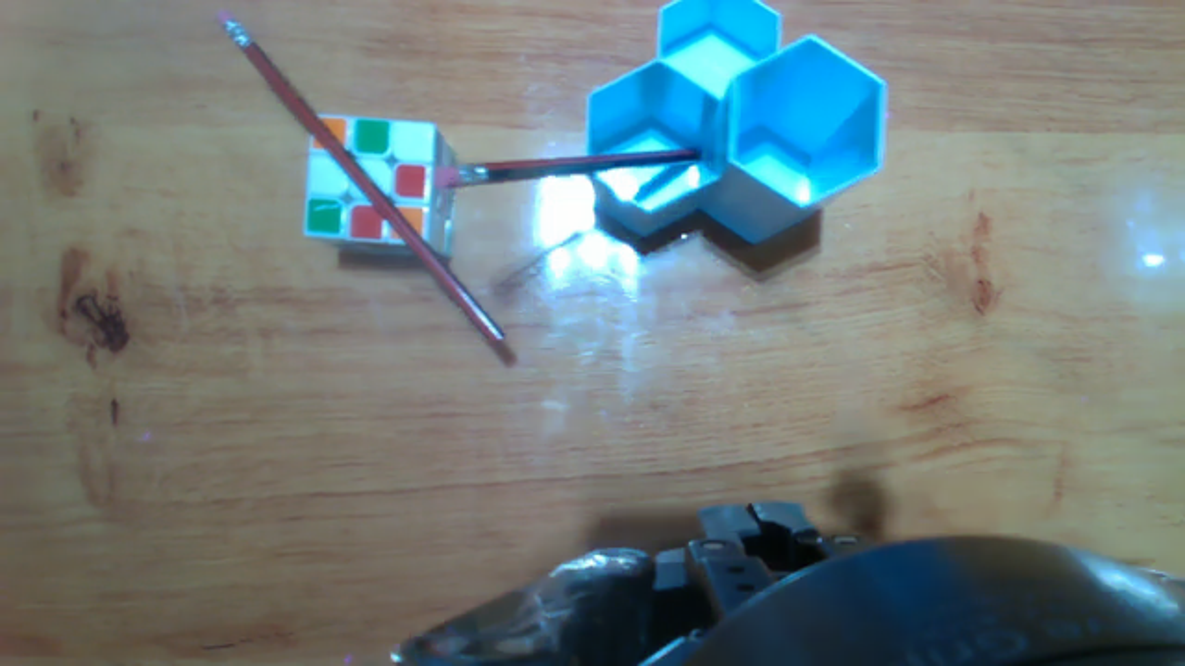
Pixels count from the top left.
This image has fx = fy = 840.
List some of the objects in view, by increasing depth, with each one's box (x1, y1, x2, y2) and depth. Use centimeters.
1. brown pencil: [435, 148, 700, 187], 33.5 cm
2. rubik's cube: [304, 117, 455, 255], 37.3 cm
3. blue hexagonal pencil holder: [587, 0, 887, 242], 41.3 cm

